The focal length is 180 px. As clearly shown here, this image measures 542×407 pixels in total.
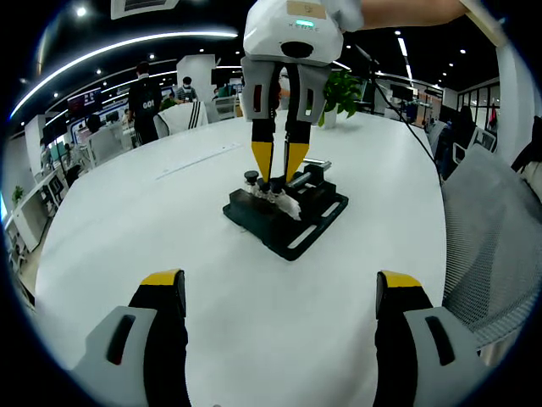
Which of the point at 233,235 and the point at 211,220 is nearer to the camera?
the point at 233,235

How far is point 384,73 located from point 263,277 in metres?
6.405

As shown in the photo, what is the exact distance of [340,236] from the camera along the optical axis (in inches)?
8.56

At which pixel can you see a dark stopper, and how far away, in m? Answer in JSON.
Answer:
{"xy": [251, 176], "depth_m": 0.222}

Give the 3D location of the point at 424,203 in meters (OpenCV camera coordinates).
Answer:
(0.295, 0.011, 0.268)

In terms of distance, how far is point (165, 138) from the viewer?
0.828 meters

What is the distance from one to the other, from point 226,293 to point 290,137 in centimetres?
16.8

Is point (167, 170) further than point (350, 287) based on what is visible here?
Yes

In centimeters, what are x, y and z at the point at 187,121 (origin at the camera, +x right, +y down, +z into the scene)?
(-58.9, -49.6, 99.4)

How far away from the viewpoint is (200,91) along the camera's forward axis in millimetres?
4216

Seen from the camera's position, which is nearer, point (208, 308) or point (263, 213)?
point (208, 308)

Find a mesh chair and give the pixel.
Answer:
[491, 246]

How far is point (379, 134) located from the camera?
758 millimetres

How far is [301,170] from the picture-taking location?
1.277 feet

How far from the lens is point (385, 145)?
0.593 meters

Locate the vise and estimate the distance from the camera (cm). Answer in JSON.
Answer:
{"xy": [289, 215], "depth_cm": 20.3}

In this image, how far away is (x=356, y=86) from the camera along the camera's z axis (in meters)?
0.649

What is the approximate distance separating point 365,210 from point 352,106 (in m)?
0.660

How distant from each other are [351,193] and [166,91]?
5804 mm

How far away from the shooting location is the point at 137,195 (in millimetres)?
321
